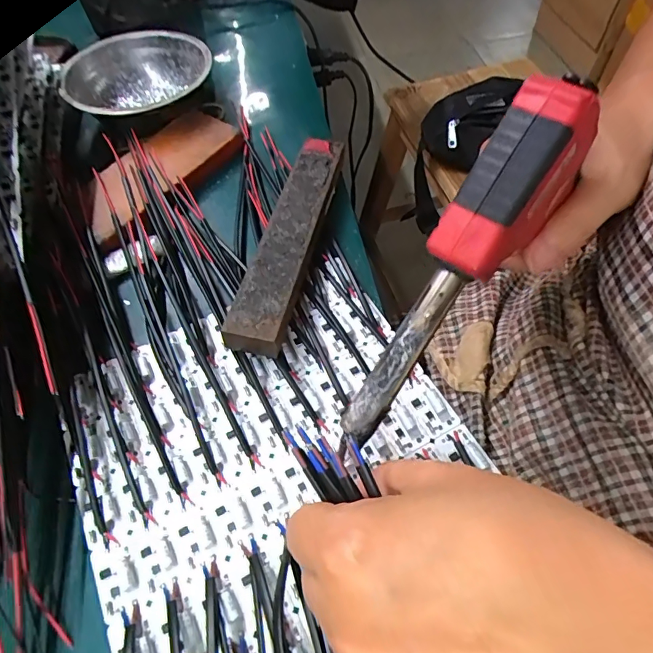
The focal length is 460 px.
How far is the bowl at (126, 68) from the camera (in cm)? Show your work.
Edges: (58, 88), (212, 57)
Physical span ≈ 14.0 cm
Span in the image = √((212 − 58)² + (88 − 57)²) = 157 px
Depth = focal length × physical span ÷ span in the image = 460 × 14.0 ÷ 157 = 41.0 cm
